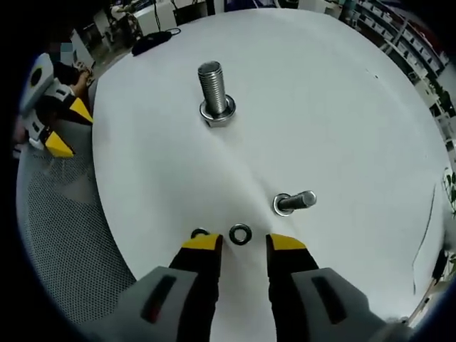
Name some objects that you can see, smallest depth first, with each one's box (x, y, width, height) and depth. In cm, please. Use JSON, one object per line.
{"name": "silver metal bolt", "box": [273, 190, 43, 26], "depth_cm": 11.4}
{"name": "black metal ring", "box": [229, 224, 23, 22], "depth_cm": 12.7}
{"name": "black metal ring", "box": [191, 227, 19, 12], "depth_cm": 12.7}
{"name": "silver metal washer", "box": [272, 193, 22, 24], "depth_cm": 13.2}
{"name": "silver metal bolt", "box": [198, 61, 38, 66], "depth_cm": 13.4}
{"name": "silver metal washer", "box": [200, 95, 36, 32], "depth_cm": 14.0}

